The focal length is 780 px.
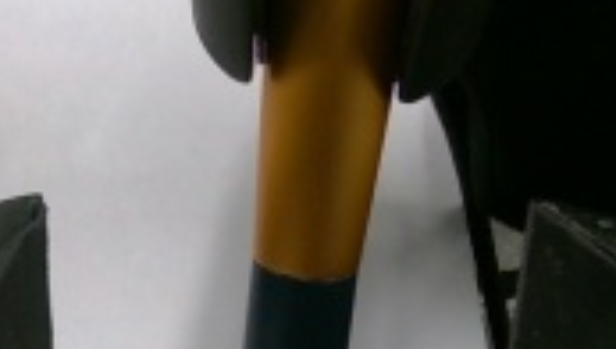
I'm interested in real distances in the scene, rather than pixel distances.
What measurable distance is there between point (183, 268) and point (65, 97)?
10.5 centimetres

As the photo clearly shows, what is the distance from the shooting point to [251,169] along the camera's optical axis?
1.121 ft

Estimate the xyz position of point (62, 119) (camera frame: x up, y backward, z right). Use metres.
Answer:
(0.023, -0.318, -0.103)

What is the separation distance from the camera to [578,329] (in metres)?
0.095

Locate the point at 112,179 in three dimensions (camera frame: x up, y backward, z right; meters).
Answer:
(-0.002, -0.301, -0.078)

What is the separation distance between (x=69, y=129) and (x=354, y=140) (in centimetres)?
22.5

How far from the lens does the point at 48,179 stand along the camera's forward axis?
0.287 meters

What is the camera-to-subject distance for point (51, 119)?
315mm

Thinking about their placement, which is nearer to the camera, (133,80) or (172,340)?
(172,340)

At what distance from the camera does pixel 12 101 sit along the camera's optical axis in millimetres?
315

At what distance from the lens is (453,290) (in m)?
0.329

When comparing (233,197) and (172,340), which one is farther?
(233,197)

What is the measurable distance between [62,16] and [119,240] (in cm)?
15.7

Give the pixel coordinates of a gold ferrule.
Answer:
(325, 87)

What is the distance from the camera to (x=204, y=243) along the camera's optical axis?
0.292 m

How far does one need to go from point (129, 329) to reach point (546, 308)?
0.173m

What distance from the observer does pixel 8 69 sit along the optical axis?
33.1 cm
